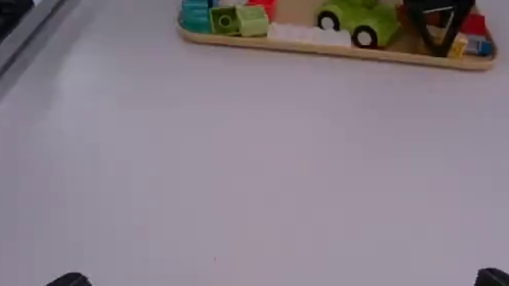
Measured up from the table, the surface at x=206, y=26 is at 1.8 centimeters.
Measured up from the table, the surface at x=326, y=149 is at 0.0 centimeters.
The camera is 26.4 centimeters above the table.
